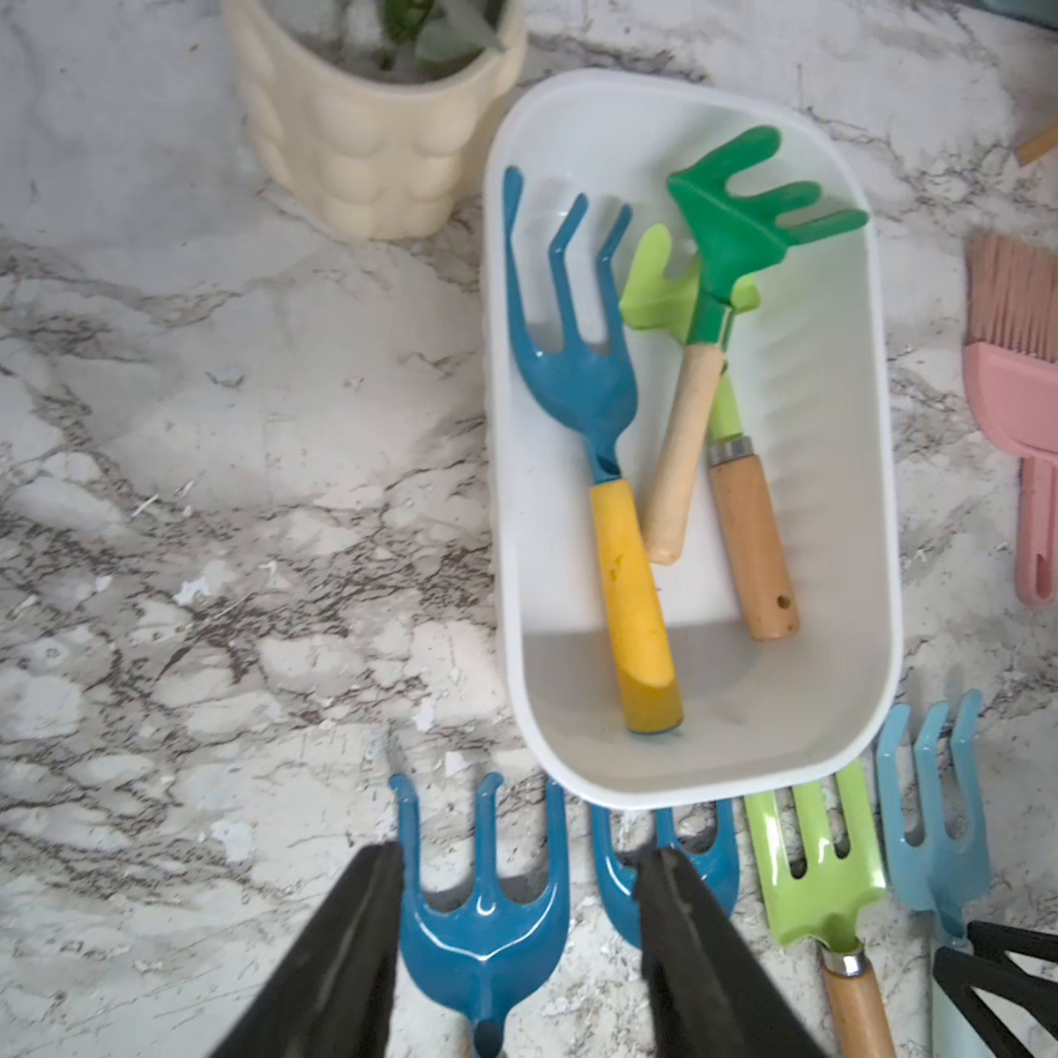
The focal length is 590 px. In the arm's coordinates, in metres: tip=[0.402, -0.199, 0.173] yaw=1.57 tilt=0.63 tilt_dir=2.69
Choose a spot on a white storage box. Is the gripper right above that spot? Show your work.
White storage box: pixel (788, 703)
Going straight down, the gripper lands at: (402, 706)
Gap right in the picture ≈ 0.159 m
Gap up in the picture ≈ -0.001 m
Picture right, in the arm's axes = (cos(yaw), sin(yaw)) = (cos(1.57), sin(1.57)) = (0.001, 1.000)
Picture up, in the arm's axes = (-sin(yaw), cos(yaw)) = (-1.000, 0.001)
Move = gap right × picture right + gap up × picture up = 0.159 × (0.001, 1.000) + (-0.001) × (-1.000, 0.001) = (0.001, 0.159) m
Goal = tip + move = (0.402, -0.199) + (0.001, 0.159) = (0.403, -0.040) m
Length of the move = √(0.001² + 0.159²) = 0.159 m
Lined up (within 0.02 m)? 0.159 ≥ 0.02, so no
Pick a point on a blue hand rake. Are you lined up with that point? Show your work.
Blue hand rake: pixel (483, 953)
Going straight down, the gripper lands at: (402, 706)
Gap right in the picture ≈ 0.033 m
Gap up in the picture ≈ -0.094 m
Picture right, in the arm's axes = (cos(yaw), sin(yaw)) = (cos(1.57), sin(1.57)) = (0.001, 1.000)
Picture up, in the arm's axes = (-sin(yaw), cos(yaw)) = (-1.000, 0.001)
Move = gap right × picture right + gap up × picture up = 0.033 × (0.001, 1.000) + (-0.094) × (-1.000, 0.001) = (0.094, 0.033) m
Goal = tip + move = (0.402, -0.199) + (0.094, 0.033) = (0.496, -0.166) m
Length of the move = √(0.094² + 0.033²) = 0.100 m
Lined up (within 0.02 m)? 0.100 ≥ 0.02, so no
